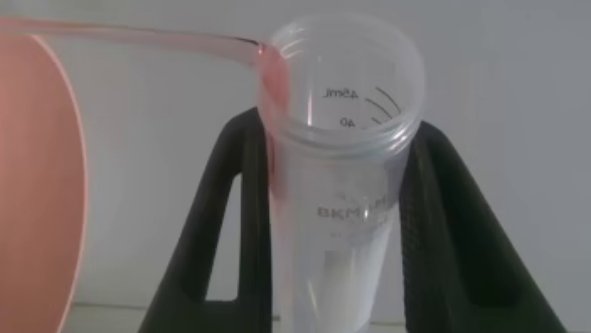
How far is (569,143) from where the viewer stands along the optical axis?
321mm

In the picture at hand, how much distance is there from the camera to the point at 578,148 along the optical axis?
32.3 centimetres

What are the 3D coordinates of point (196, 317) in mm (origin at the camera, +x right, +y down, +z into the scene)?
(-14, 21, 78)

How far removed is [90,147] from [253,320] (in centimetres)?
28.6

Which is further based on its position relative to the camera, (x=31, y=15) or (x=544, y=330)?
(x=31, y=15)

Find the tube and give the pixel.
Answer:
[339, 167]

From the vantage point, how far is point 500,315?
0.253ft

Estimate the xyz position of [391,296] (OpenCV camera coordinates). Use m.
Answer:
(0.067, 0.091, 0.387)

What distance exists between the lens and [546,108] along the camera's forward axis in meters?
0.311

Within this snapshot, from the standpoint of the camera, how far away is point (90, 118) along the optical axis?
1.064 feet

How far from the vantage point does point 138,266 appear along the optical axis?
0.384m

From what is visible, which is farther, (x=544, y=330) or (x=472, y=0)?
(x=472, y=0)

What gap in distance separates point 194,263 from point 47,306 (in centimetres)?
19.1

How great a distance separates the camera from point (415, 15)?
287 mm

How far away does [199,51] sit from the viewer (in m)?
0.301

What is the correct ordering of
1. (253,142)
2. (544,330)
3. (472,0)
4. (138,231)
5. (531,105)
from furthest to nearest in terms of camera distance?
(138,231) > (531,105) > (472,0) > (253,142) > (544,330)

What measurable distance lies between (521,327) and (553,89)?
26.4 cm

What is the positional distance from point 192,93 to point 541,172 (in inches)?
8.41
